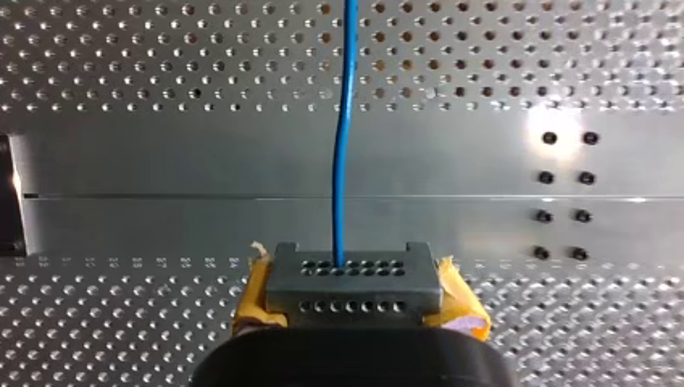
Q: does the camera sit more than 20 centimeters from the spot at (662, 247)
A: yes
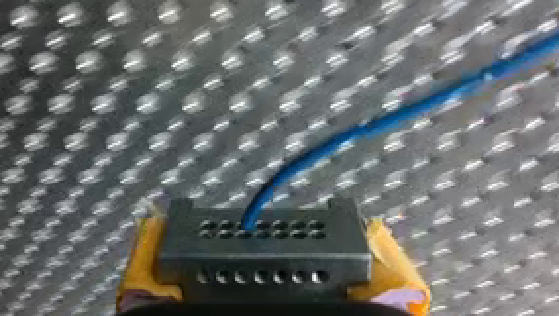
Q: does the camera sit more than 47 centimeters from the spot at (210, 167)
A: no
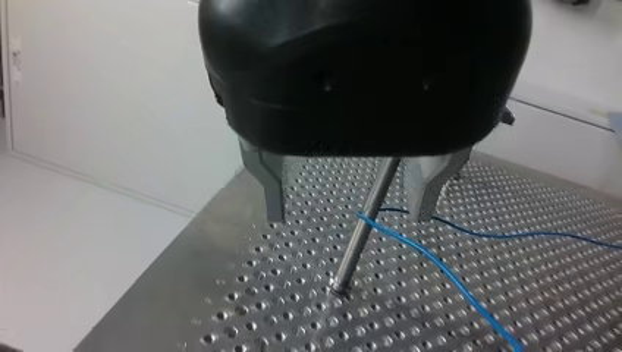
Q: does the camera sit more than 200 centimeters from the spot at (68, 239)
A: no
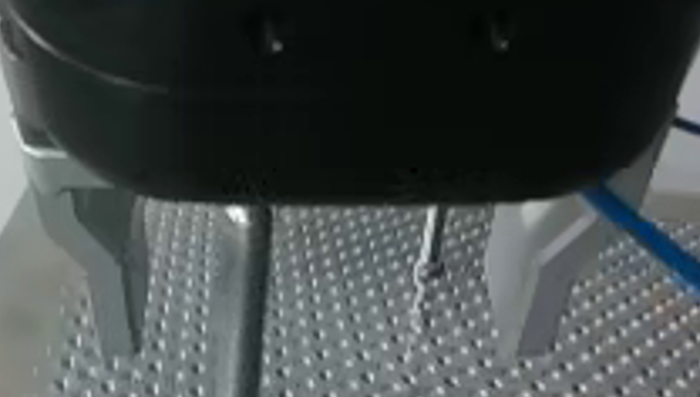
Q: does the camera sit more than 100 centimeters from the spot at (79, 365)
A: no
